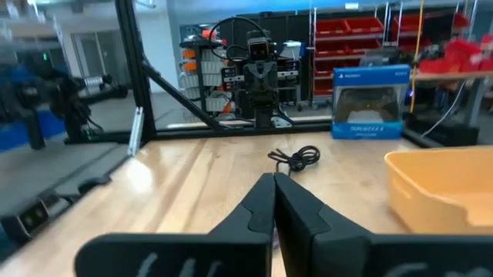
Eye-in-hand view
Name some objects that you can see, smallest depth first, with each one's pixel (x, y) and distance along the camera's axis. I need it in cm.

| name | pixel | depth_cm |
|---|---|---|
| orange plastic bin | [444, 191] | 39.7 |
| coiled black cable | [309, 155] | 54.8 |
| blue controller box | [367, 101] | 63.6 |
| red storage bin | [467, 55] | 221.5 |
| red storage bin | [440, 65] | 230.9 |
| red storage bin | [460, 21] | 365.7 |
| red storage bin | [370, 25] | 401.9 |
| red storage bin | [333, 28] | 408.4 |
| red storage bin | [408, 45] | 409.0 |
| red storage bin | [359, 47] | 409.6 |
| red storage bin | [408, 23] | 411.1 |
| red storage bin | [349, 63] | 414.0 |
| red storage bin | [328, 49] | 415.0 |
| red storage bin | [323, 68] | 423.7 |
| red storage bin | [323, 88] | 433.5 |

